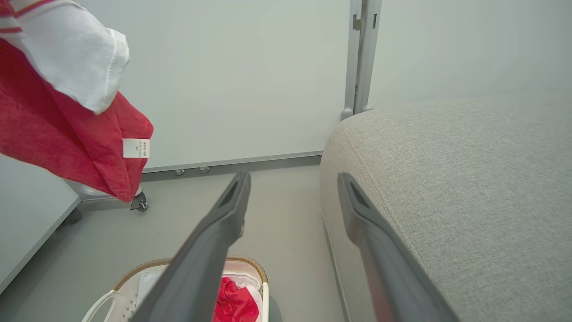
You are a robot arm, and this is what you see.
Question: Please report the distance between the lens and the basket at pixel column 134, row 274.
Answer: 42.7cm from the camera.

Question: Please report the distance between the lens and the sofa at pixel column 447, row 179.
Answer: 25.6cm from the camera.

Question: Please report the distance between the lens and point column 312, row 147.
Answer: 82.2cm from the camera.

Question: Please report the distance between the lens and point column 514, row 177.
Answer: 23.4cm from the camera.

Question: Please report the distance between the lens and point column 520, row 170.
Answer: 24.1cm from the camera.

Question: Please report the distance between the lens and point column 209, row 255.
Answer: 6.9cm from the camera.

